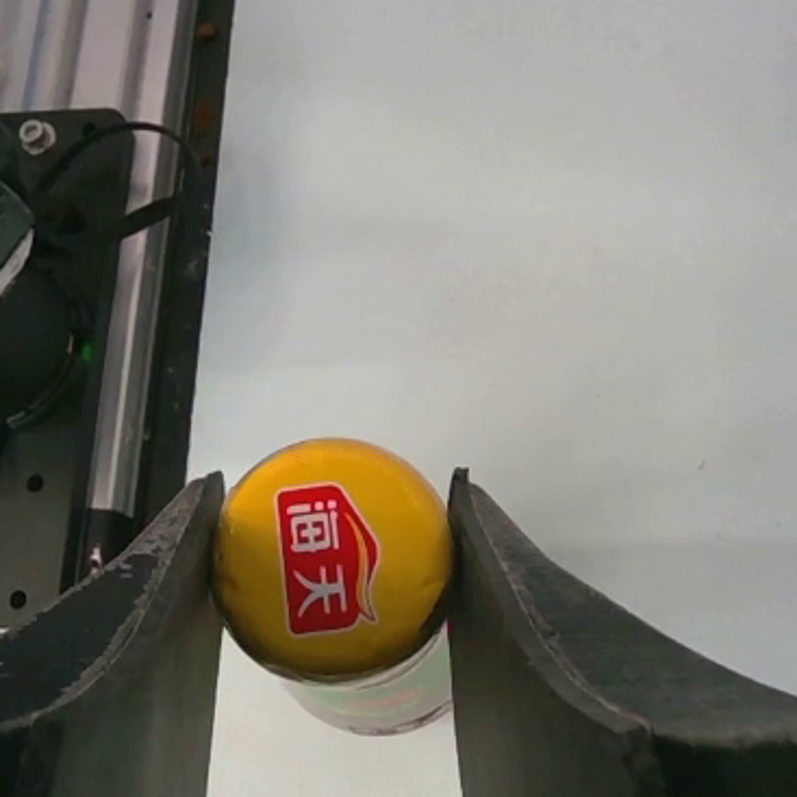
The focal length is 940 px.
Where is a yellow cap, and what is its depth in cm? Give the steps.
Position in the image: (335, 550)
Endpoints: (333, 439), (333, 678)
Apparent size = 678 − 439 = 239 px
True size ≈ 3.1 cm
Depth = focal length × true size ÷ apparent size = 940 × 3.1 ÷ 239 = 12.2 cm
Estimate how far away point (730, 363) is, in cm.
31.0
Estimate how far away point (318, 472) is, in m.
0.126
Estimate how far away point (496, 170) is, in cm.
34.5
